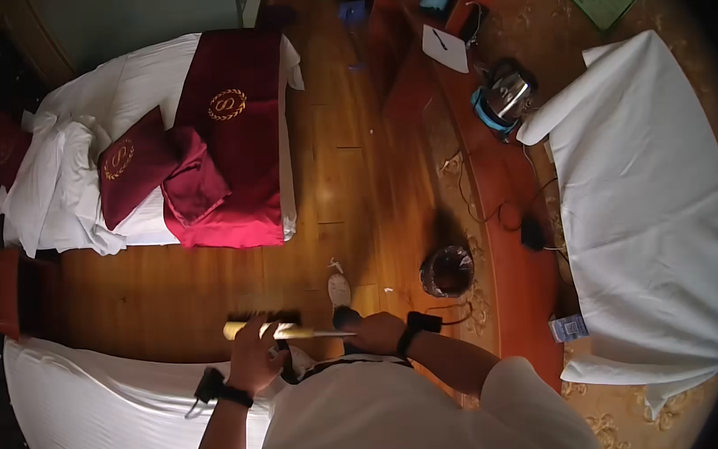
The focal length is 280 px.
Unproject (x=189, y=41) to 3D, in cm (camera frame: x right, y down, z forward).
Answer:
(-94.3, -107.9, 109.5)

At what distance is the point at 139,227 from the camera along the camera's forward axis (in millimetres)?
946

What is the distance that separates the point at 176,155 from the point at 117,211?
378 mm

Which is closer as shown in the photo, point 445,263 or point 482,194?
point 482,194

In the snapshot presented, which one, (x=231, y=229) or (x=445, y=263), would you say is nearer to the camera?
(x=231, y=229)

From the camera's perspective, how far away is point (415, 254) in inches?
59.64

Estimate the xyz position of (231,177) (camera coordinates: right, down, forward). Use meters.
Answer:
(-0.493, -0.187, 0.982)

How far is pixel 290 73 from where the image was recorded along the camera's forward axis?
1.578m

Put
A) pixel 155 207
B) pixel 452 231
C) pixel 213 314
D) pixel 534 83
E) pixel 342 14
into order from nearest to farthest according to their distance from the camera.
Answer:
pixel 534 83 < pixel 155 207 < pixel 213 314 < pixel 452 231 < pixel 342 14

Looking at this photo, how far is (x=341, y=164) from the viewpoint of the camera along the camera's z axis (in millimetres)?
1588

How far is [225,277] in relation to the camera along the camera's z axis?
131.3 cm

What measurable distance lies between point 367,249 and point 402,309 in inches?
14.88

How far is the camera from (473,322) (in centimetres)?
126.7

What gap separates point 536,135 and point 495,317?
1.836 feet

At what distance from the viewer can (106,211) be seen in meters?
0.807

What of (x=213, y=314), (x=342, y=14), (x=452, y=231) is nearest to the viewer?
(x=213, y=314)

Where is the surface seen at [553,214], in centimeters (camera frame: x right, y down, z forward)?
(69.5, -3.8, 79.9)

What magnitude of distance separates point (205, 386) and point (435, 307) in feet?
4.105

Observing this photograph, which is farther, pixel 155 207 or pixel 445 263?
pixel 445 263

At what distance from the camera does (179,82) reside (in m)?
1.003

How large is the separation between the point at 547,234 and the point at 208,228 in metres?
1.279

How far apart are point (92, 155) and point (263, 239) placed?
941mm

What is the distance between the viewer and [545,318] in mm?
731
